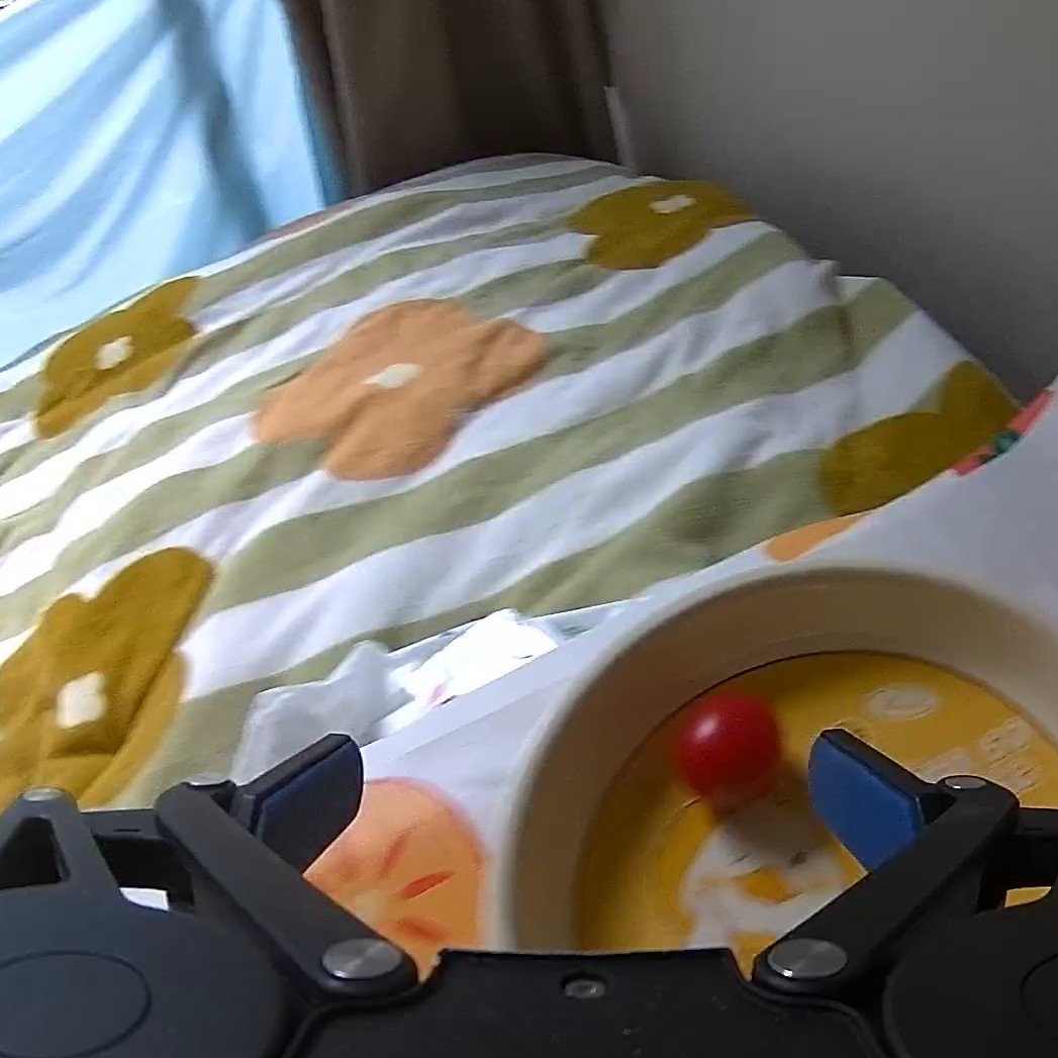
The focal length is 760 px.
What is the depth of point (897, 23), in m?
0.634
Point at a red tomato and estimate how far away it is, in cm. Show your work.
Pixel: (730, 748)
Edges: (711, 801), (747, 695)
Size in pixels = √((747 − 711)² + (801 − 695)²) = 112 px
Actual size ≈ 3.1 cm
Depth = focal length × actual size ÷ size in pixels = 760 × 3.1 ÷ 112 = 21.0 cm
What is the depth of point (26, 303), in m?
1.024
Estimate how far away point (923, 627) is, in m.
0.228
